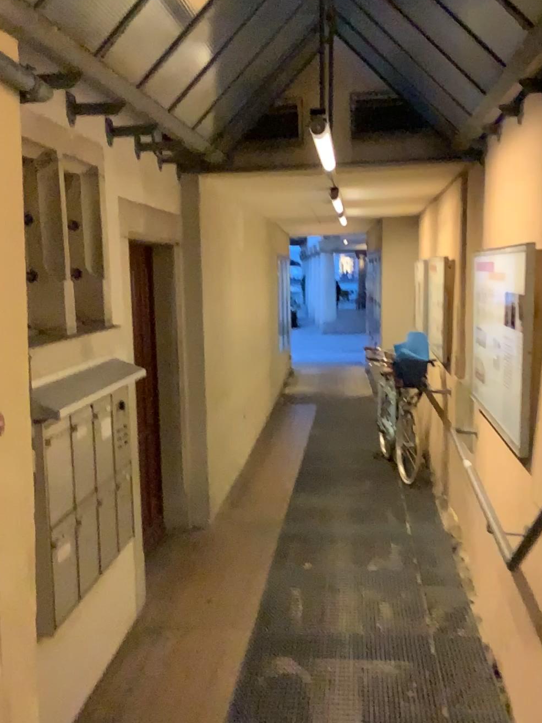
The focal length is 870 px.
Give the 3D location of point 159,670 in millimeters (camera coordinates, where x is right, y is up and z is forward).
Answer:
(-534, -1485, 4120)

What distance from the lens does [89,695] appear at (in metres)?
3.87

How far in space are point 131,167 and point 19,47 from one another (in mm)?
2038

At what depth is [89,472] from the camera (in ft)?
12.4

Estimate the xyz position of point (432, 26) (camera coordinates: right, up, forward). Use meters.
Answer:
(0.70, 1.47, 3.94)

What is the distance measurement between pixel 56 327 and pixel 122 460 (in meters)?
0.94

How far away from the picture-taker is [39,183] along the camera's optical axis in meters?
3.90

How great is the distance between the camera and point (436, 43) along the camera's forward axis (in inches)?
159

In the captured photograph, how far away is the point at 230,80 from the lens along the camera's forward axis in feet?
15.9

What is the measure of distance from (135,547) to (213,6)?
9.06ft

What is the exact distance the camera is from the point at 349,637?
4.50 m

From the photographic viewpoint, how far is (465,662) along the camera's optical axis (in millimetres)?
4200

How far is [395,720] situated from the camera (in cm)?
370

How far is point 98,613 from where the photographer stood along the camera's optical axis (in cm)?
404

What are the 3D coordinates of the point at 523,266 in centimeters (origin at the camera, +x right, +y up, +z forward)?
(106, 40, 374)

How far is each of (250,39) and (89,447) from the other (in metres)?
2.25
